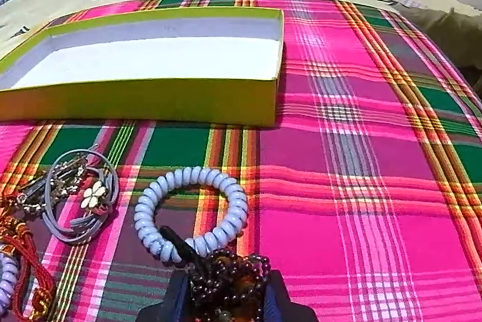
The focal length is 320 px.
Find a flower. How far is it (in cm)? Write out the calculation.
Pixel: (92, 193)
Edges: (83, 209), (102, 182)
Span in pixels = √((102 - 83)² + (209 - 182)²) = 33 px
True span ≈ 1.6 cm
Depth = focal length · true span / span in pixels = 320 · 1.6 / 33 = 15.5 cm
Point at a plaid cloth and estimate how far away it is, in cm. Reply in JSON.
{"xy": [398, 214], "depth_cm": 14.7}
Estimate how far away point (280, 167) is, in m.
0.170
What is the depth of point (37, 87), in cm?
18.9
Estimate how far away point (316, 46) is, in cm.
27.4
